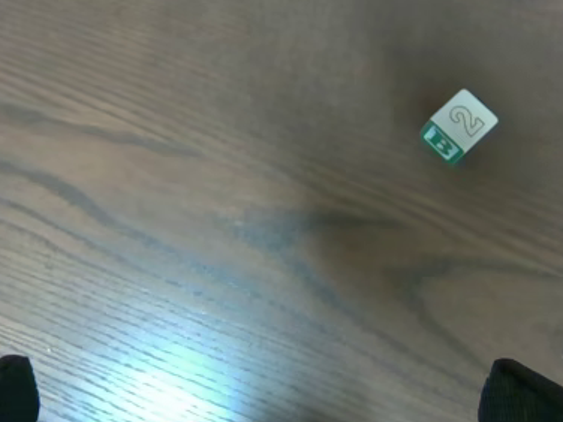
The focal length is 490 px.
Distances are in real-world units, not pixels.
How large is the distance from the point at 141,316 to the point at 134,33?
0.660ft

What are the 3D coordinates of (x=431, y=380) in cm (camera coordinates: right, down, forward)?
(9.2, 10.5, 30.5)

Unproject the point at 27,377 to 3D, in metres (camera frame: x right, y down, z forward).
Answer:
(-0.050, 0.033, 0.093)

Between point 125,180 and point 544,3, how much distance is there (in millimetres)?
318

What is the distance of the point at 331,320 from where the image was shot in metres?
0.311

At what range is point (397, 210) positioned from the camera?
0.323 meters

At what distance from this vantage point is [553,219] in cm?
32.2

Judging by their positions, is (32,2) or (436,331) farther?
(32,2)

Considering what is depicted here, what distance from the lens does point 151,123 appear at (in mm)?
335

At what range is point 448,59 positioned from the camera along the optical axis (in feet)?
1.124

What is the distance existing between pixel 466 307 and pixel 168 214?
20.1 cm

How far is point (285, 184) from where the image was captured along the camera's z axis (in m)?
0.327

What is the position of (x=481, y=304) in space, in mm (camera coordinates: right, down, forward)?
(125, 59, 313)

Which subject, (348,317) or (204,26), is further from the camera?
(204,26)

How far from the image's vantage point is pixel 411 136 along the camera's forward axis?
332 mm

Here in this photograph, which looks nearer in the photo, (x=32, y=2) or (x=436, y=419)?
(x=436, y=419)

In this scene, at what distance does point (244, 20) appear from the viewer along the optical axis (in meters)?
0.348

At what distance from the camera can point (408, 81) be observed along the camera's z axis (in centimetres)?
34.0

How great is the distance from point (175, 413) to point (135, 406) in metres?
0.026

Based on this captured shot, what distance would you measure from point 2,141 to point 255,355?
231 mm

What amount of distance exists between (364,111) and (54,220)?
0.224 metres
